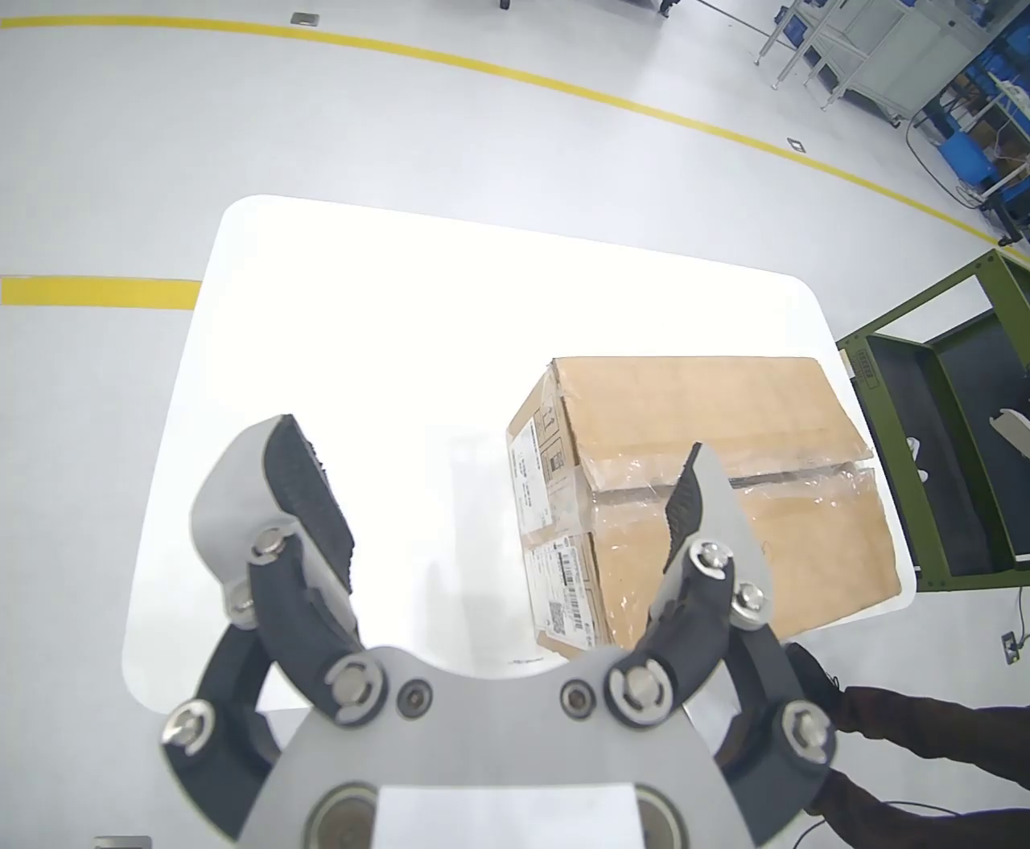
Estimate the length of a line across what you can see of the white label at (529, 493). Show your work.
True span: about 10.0 cm
Edges: (519, 432), (536, 529)
Apparent span = sqrt((536 - 519)^2 + (529 - 432)^2) = 98 px
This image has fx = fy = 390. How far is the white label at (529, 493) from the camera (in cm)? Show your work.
Distance from the camera = focal length * true span / apparent span = 390 * 10.0 / 98 = 39.8 cm
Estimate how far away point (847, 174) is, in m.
2.372
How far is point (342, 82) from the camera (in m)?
1.481
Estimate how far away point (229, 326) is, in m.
0.429
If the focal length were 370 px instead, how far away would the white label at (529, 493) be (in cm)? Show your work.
Distance from the camera = focal length * true span / apparent span = 370 * 10.0 / 98 = 37.8 cm
